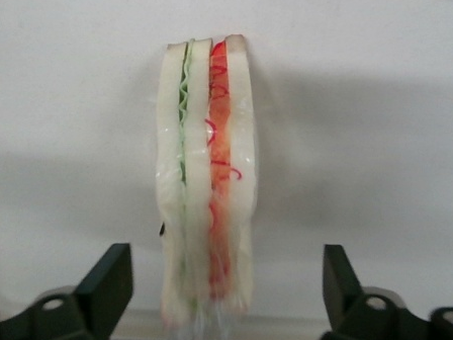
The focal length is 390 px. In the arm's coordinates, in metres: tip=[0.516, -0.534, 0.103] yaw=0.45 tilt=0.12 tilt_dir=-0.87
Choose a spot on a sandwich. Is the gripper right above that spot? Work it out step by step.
Sandwich: pixel (205, 184)
Spot straight below the gripper: (232, 226)
Offset right in the image ≈ -0.011 m
Offset up in the image ≈ 0.022 m
Image right, in the arm's axes = (cos(yaw), sin(yaw)) = (cos(0.45), sin(0.45)) = (0.900, 0.435)
Image up, in the arm's axes = (-sin(yaw), cos(yaw)) = (-0.435, 0.900)
Move = offset right × image right + offset up × image up = -0.011 × (0.900, 0.435) + 0.022 × (-0.435, 0.900) = (-0.019, 0.015) m
New position = tip + move = (0.516, -0.534) + (-0.019, 0.015) = (0.497, -0.519) m
Length of the move = √((-0.019)² + 0.015²) = 0.024 m
Lined up (within 0.02 m)? 0.024 ≥ 0.02, so no
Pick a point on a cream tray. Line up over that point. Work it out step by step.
Cream tray: pixel (419, 85)
Spot straight below the gripper: (232, 226)
Offset right in the image ≈ 0.115 m
Offset up in the image ≈ 0.054 m
Image right, in the arm's axes = (cos(yaw), sin(yaw)) = (cos(0.45), sin(0.45)) = (0.900, 0.435)
Image up, in the arm's axes = (-sin(yaw), cos(yaw)) = (-0.435, 0.900)
Move = offset right × image right + offset up × image up = 0.115 × (0.900, 0.435) + 0.054 × (-0.435, 0.900) = (0.080, 0.099) m
New position = tip + move = (0.516, -0.534) + (0.080, 0.099) = (0.596, -0.435) m
Length of the move = √(0.080² + 0.099²) = 0.127 m
Lined up to begin with (within 0.02 m)? 0.127 ≥ 0.02, so no
